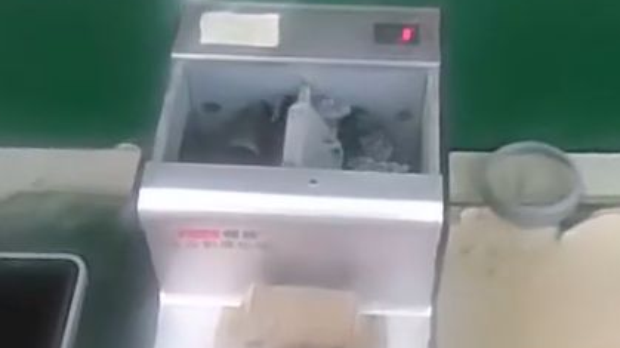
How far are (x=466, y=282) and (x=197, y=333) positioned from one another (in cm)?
16.7

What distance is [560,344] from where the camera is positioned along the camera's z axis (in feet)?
1.565

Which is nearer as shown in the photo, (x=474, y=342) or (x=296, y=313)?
(x=296, y=313)

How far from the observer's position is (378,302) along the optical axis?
1.290 feet

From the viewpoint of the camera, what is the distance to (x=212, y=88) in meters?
0.420

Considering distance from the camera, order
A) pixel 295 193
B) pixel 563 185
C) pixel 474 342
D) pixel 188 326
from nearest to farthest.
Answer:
pixel 295 193, pixel 188 326, pixel 474 342, pixel 563 185

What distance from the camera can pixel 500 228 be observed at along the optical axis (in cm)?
50.8

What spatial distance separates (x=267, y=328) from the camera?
37.0 cm

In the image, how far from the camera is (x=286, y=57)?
1.328 ft

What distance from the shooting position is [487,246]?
0.502 m

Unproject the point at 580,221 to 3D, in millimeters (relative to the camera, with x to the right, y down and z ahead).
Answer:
(152, 27, 508)

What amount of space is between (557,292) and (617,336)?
39 millimetres

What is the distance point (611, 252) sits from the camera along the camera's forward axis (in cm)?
50.1

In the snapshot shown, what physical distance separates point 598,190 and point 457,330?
0.125 meters

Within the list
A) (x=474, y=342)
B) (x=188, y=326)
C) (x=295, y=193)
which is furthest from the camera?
(x=474, y=342)

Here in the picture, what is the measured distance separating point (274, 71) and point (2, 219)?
19.7 centimetres

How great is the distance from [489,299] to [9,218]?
26.7 cm

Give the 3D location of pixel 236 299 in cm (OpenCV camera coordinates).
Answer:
(-3.2, 5.5, 39.6)

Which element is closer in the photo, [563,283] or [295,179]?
[295,179]

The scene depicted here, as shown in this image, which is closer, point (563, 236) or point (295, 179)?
point (295, 179)

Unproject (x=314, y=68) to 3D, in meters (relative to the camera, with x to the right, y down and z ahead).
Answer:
(0.002, -0.047, 0.410)

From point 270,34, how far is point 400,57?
5.9 centimetres

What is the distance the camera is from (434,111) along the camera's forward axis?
39.5 cm
